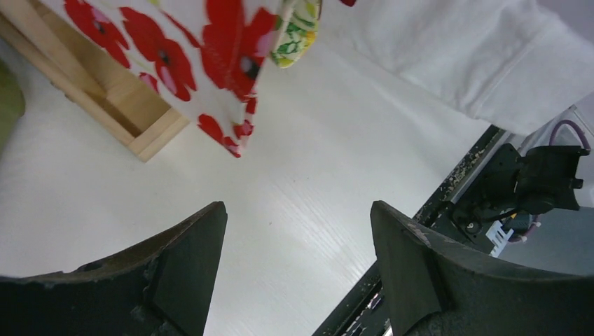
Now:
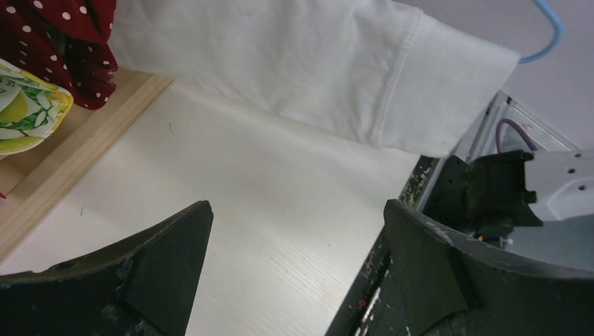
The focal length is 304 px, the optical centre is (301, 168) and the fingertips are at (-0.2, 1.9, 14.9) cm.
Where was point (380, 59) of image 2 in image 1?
[507, 47]
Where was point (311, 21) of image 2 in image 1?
[467, 8]
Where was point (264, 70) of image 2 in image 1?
[404, 36]
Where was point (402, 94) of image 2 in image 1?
[512, 78]
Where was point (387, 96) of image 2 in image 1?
[499, 77]
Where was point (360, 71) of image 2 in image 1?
[485, 52]
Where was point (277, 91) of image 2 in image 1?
[406, 55]
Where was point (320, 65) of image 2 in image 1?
[454, 42]
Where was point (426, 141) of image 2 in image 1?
[516, 120]
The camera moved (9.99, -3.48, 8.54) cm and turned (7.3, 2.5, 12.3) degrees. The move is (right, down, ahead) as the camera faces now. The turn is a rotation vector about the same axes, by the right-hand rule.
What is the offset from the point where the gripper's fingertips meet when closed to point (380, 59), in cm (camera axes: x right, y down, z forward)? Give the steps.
Same point in image 1: (507, 47)
Lens distortion: small
With the camera's turn undone = (507, 47) rotated by (-7.3, -2.5, -12.3) degrees = (455, 56)
Parallax in x = 455 - 380 = 75 px
Pixels from centre = 455 - 301 = 154 px
Depth = (focal length * move right - pixels from centre * move ahead) / parallax = (304 * 9.99 - 154 * 8.54) / 75 = (3036.96 - 1315.16) / 75 = 1721.8 / 75 = 23.0 cm
Right of the camera = (x - centre x) * depth / focal length = (380 - 301) * 23.0 / 304 = 6.0 cm
Down from the camera = (y - centre y) * depth / focal length = (59 - 168) * 23.0 / 304 = -8.2 cm
Offset = (right, down, depth) - fingertips = (6.0, -8.2, 23.0) - (-0.2, 1.9, 14.9) = (6.2, -10.1, 8.1) cm
Between the fingers? no
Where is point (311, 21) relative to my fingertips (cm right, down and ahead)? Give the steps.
Same point in image 1: (467, 8)
Lens distortion: small
With the camera's turn undone = (467, 8) rotated by (-7.3, -2.5, -12.3) degrees = (410, 30)
Parallax in x = 410 - 311 = 99 px
Pixels from centre = 410 - 301 = 109 px
Depth = (focal length * move right - pixels from centre * move ahead) / parallax = (304 * 9.99 - 109 * 8.54) / 99 = (3036.96 - 930.86) / 99 = 2106.1 / 99 = 21.3 cm
Right of the camera = (x - centre x) * depth / focal length = (311 - 301) * 21.3 / 304 = 0.7 cm
Down from the camera = (y - centre y) * depth / focal length = (21 - 168) * 21.3 / 304 = -10.3 cm
Offset = (right, down, depth) - fingertips = (0.7, -10.3, 21.3) - (-0.2, 1.9, 14.9) = (0.9, -12.2, 6.4) cm
Between the fingers? no
